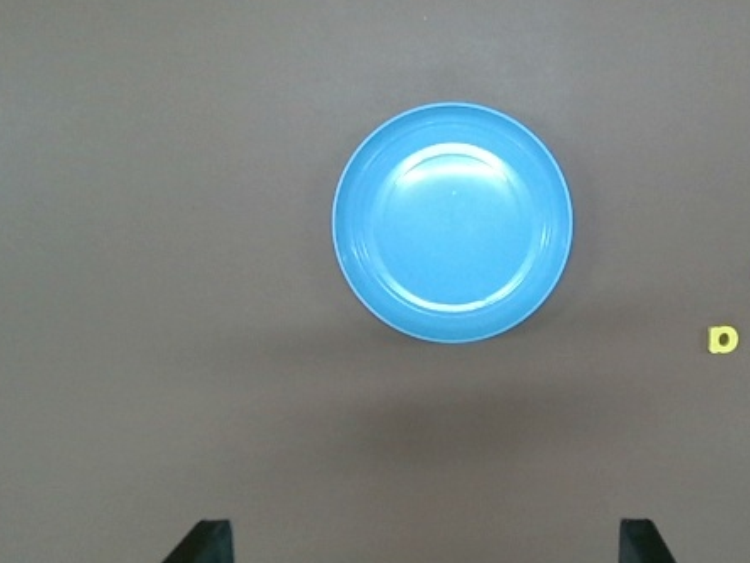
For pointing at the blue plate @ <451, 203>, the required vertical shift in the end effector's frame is up.
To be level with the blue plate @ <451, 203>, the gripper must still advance 398 mm.
